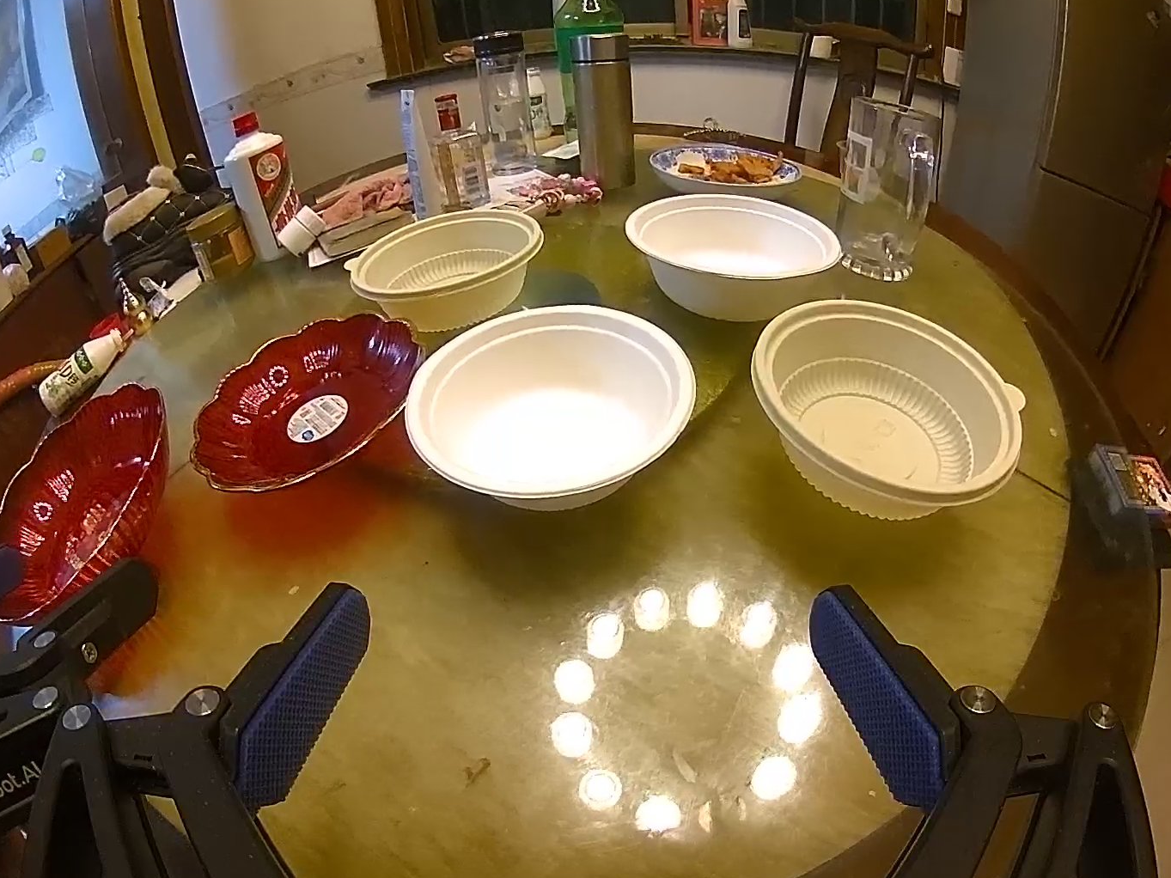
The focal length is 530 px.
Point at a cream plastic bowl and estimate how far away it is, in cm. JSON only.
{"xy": [542, 406], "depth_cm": 28.2}
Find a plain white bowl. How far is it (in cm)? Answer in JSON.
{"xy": [452, 290], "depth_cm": 31.5}
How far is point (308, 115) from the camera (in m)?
1.415
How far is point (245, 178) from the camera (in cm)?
45.0
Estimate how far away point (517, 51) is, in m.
0.541
